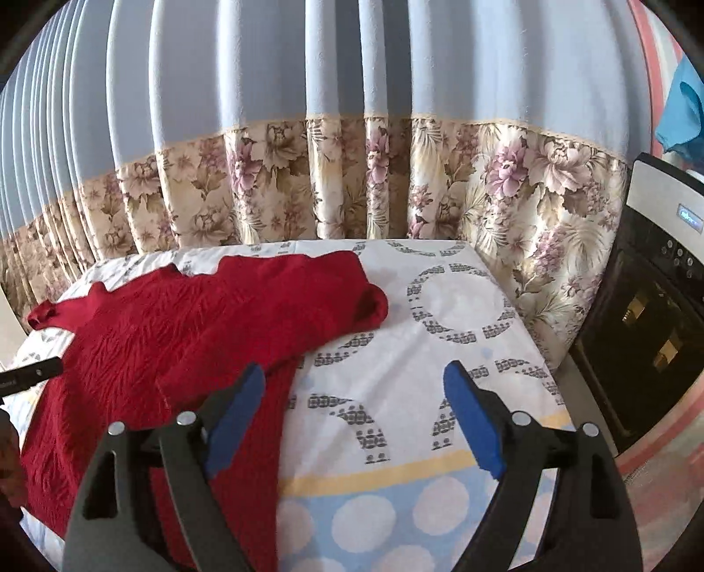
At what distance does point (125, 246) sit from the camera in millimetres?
738

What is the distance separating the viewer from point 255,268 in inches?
15.49

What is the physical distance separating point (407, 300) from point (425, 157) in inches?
13.32

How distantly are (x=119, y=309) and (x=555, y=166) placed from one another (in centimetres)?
84.3

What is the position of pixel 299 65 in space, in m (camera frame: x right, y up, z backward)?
(-0.117, 0.506, -0.446)

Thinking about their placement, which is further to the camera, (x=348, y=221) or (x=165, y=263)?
(x=348, y=221)

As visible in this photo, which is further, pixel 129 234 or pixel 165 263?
pixel 129 234

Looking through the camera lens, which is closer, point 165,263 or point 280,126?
point 165,263

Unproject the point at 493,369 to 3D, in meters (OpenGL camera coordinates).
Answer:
(0.157, -0.088, -0.260)

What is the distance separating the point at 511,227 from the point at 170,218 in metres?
0.823

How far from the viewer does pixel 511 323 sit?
31.2 cm

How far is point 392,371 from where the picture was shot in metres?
0.272

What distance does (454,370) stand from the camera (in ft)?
0.344

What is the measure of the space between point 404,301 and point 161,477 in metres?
0.356

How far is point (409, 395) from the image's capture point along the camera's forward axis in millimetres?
246

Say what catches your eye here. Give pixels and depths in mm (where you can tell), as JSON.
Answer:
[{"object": "patterned sheet", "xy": [439, 317], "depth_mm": 334}, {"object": "floral curtain", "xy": [273, 185], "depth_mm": 600}, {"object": "dark appliance", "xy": [650, 308]}]

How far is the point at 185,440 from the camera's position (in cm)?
5.9

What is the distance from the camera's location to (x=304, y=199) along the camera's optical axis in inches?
27.70
